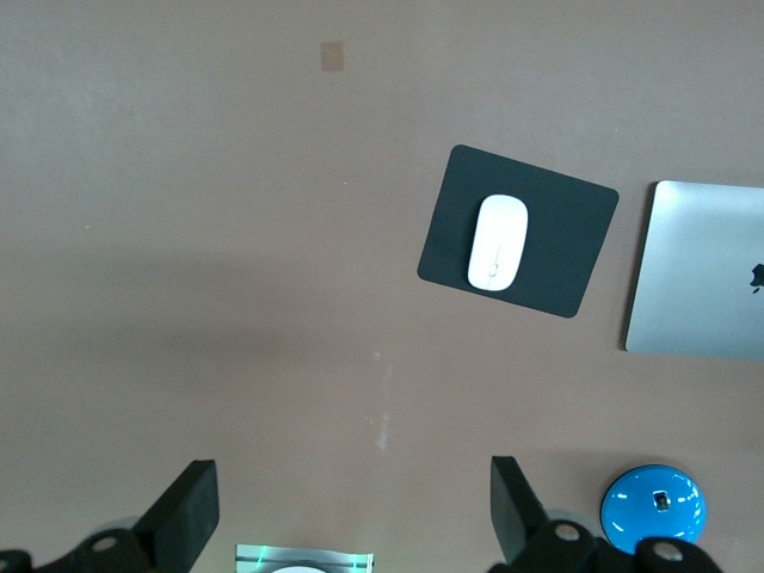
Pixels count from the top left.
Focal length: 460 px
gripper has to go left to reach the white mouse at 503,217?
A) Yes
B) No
B)

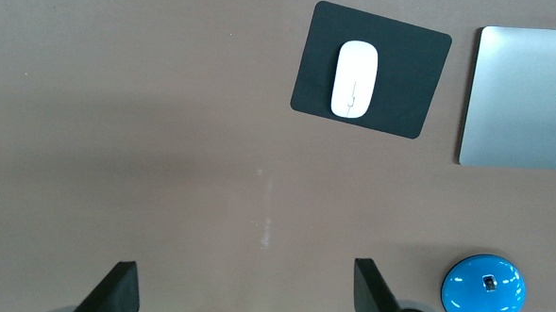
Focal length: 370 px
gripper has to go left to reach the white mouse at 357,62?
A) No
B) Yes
A)

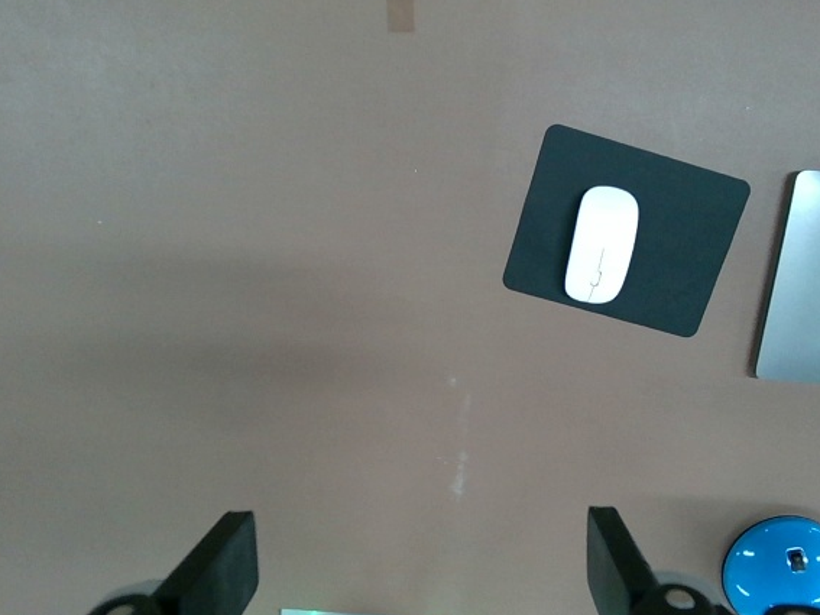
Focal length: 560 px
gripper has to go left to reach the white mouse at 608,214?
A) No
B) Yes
A)

